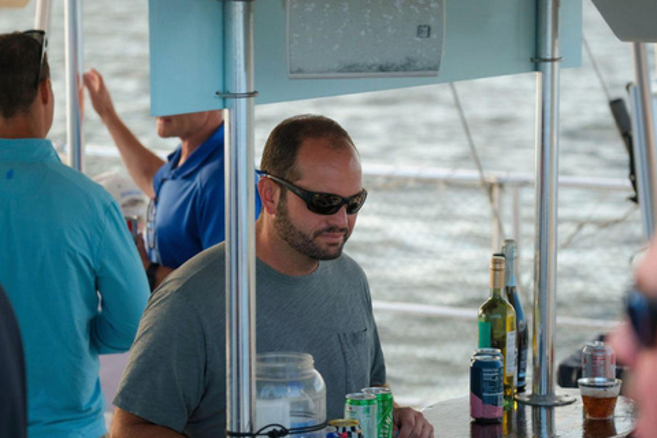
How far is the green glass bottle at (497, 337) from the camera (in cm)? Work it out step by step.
Edges: (504, 258), (504, 405)
Real span ≈ 28.9 cm
Span in the image = 405 - 258 = 147 px
Focal length ≈ 2230 px
Depth = focal length * real span / span in the image = 2230 * 28.9 / 147 = 438.4 cm
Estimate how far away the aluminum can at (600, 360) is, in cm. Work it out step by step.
Edges: (598, 340), (598, 377)
Real span ≈ 7.2 cm
Span in the image = 377 - 340 = 37 px
Depth = focal length * real span / span in the image = 2230 * 7.2 / 37 = 433.9 cm
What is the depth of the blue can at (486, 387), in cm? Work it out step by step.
Edges: (486, 353), (486, 423)
Real span ≈ 13.0 cm
Span in the image = 423 - 353 = 70 px
Depth = focal length * real span / span in the image = 2230 * 13.0 / 70 = 414.1 cm
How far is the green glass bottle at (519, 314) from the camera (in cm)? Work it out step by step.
Edges: (508, 239), (524, 390)
Real span ≈ 31.0 cm
Span in the image = sqrt((524 - 508)^2 + (390 - 239)^2) = 152 px
Depth = focal length * real span / span in the image = 2230 * 31.0 / 152 = 454.8 cm
